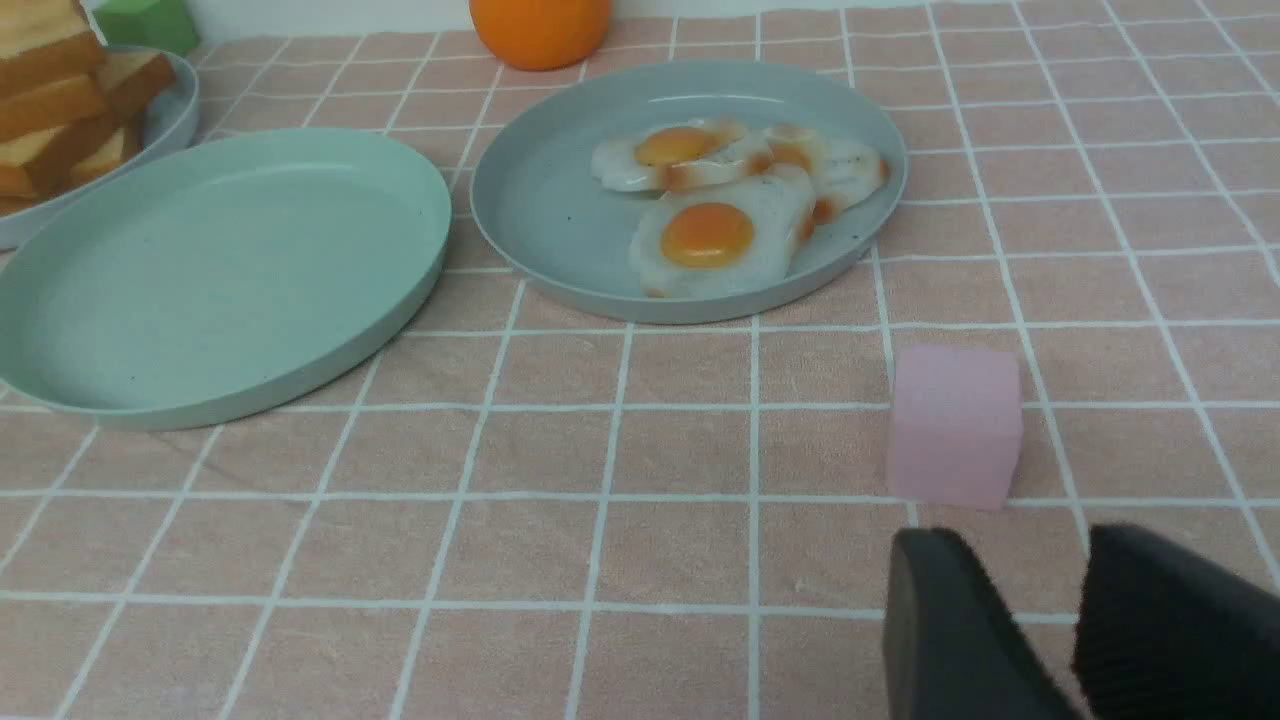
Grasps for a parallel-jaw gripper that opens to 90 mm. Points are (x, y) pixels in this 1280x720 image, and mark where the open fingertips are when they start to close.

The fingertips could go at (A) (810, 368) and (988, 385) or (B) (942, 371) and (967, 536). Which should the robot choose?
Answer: B

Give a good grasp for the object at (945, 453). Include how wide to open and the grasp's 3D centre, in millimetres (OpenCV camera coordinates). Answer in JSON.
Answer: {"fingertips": [[849, 435], [1044, 458]], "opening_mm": 58, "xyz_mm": [88, 22, 281]}

